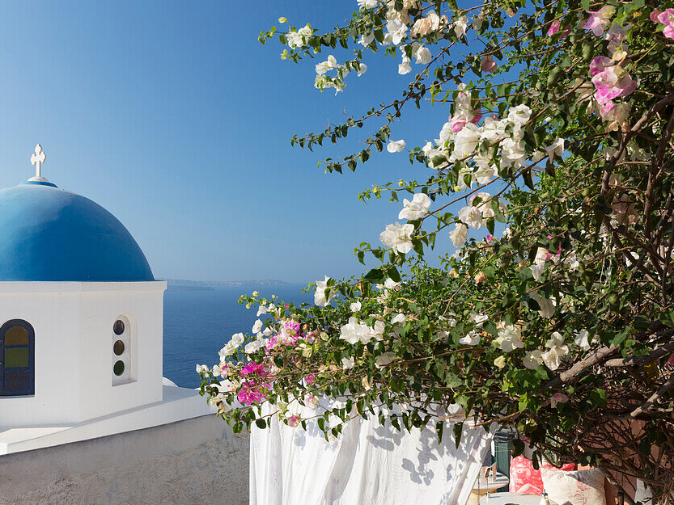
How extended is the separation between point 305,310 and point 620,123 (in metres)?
2.07

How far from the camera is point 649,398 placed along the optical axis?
2.04 m

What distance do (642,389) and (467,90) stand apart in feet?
5.37

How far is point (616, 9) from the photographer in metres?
1.24

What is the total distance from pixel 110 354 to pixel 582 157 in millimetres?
8046

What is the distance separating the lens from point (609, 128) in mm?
1388

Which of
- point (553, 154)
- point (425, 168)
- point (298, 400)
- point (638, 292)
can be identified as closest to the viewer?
point (553, 154)

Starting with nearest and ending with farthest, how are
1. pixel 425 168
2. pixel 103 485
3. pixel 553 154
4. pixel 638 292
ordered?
pixel 553 154, pixel 638 292, pixel 425 168, pixel 103 485

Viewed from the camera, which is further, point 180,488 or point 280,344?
point 180,488

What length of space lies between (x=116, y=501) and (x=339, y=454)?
13.1 ft

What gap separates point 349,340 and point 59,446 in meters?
4.93

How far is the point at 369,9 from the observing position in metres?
1.87

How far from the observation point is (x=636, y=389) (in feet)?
7.82

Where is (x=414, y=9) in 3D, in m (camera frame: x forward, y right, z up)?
(1.74, 0.24, 0.76)

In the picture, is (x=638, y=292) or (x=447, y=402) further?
(x=447, y=402)

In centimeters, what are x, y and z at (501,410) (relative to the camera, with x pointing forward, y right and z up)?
(214, 63, -61)

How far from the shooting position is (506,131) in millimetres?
1205

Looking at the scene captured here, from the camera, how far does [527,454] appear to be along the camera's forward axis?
7487 millimetres

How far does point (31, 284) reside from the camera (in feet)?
24.5

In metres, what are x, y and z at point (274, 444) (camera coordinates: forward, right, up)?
(3.69, -0.43, -1.33)

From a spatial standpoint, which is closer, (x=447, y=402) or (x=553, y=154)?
(x=553, y=154)

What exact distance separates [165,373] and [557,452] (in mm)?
61177

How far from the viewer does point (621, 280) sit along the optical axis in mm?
2042
